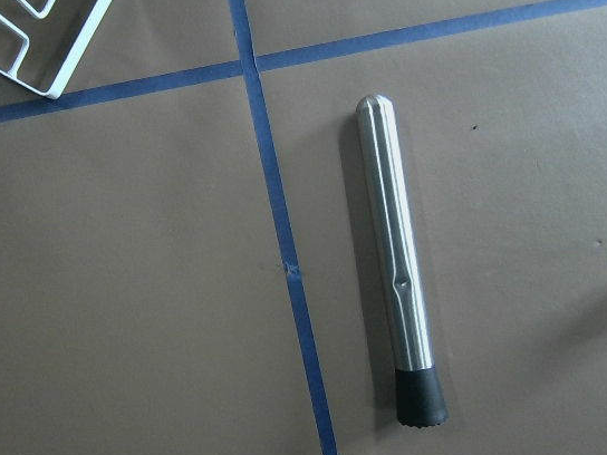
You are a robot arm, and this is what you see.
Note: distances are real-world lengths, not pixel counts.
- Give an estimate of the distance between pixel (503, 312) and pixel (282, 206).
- 164 mm
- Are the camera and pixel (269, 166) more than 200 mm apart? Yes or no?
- Yes
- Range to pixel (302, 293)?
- 339 mm
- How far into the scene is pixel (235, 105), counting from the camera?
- 330 mm
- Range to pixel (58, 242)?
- 325 mm
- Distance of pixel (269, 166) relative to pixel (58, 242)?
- 142 mm
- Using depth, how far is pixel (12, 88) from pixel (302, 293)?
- 223 mm
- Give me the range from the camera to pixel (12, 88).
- 318 mm
